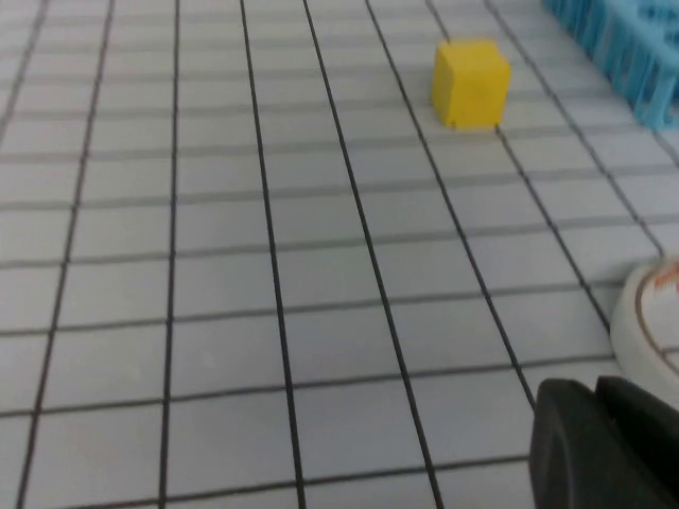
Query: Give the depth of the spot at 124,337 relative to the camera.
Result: It's roughly 29.3 cm from the lens.
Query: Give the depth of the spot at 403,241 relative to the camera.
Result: It's roughly 35.0 cm from the lens.
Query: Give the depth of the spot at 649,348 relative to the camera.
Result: It's roughly 27.9 cm from the lens.
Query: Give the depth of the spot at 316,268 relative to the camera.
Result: It's roughly 33.1 cm from the lens.
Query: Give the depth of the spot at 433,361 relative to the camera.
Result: It's roughly 29.3 cm from the lens.
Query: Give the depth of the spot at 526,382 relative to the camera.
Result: It's roughly 28.8 cm from the lens.
